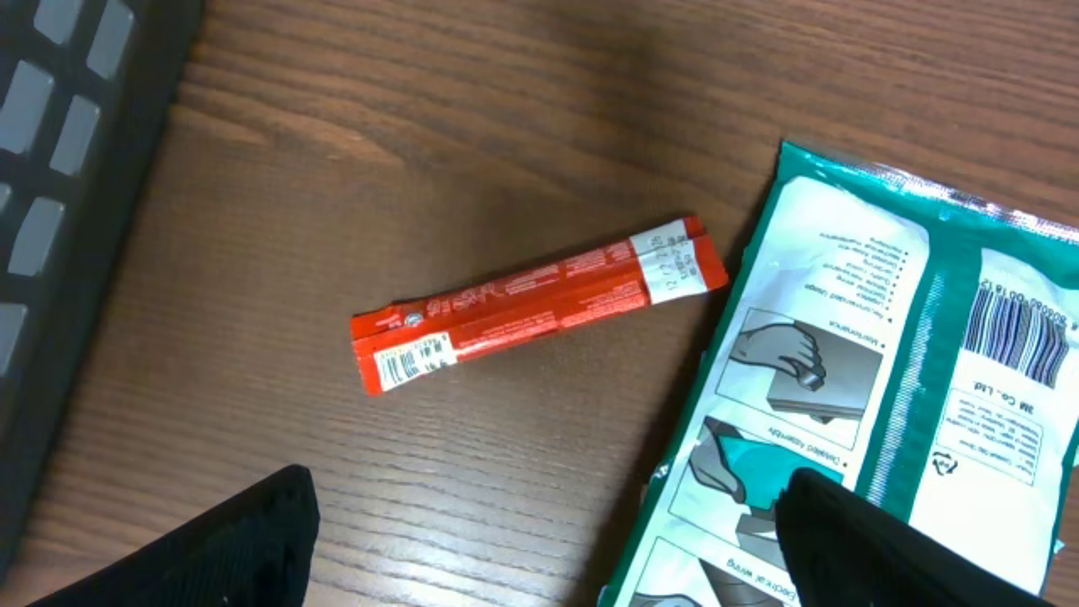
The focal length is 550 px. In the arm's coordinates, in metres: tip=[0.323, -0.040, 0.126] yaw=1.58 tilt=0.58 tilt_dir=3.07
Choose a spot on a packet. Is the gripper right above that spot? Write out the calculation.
Packet: pixel (435, 331)
Where the gripper would land: (523, 422)
Gap right in the image ≈ -0.037 m
Gap up in the image ≈ 0.038 m
Image right, in the arm's axes = (cos(yaw), sin(yaw)) = (cos(1.58), sin(1.58)) = (-0.009, 1.000)
Image up, in the arm's axes = (-sin(yaw), cos(yaw)) = (-1.000, -0.009)
Move = gap right · image right + gap up · image up = -0.037 · (-0.009, 1.000) + 0.038 · (-1.000, -0.009) = (-0.038, -0.037) m
Target = tip + move = (0.323, -0.040) + (-0.038, -0.037) = (0.285, -0.077) m
Length of the move = √((-0.038)² + (-0.037)²) = 0.053 m
Lined up (within 0.02 m)? 0.053 ≥ 0.02, so no
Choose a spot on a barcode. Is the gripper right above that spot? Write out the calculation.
Barcode: pixel (1017, 336)
Where the gripper would land: (523, 422)
Gap right in the image ≈ 0.183 m
Gap up in the image ≈ 0.035 m
Image right, in the arm's axes = (cos(yaw), sin(yaw)) = (cos(1.58), sin(1.58)) = (-0.009, 1.000)
Image up, in the arm's axes = (-sin(yaw), cos(yaw)) = (-1.000, -0.009)
Move = gap right · image right + gap up · image up = 0.183 · (-0.009, 1.000) + 0.035 · (-1.000, -0.009) = (-0.037, 0.183) m
Target = tip + move = (0.323, -0.040) + (-0.037, 0.183) = (0.286, 0.143) m
Length of the move = √((-0.037)² + 0.183²) = 0.187 m
Lined up (within 0.02 m)? 0.187 ≥ 0.02, so no
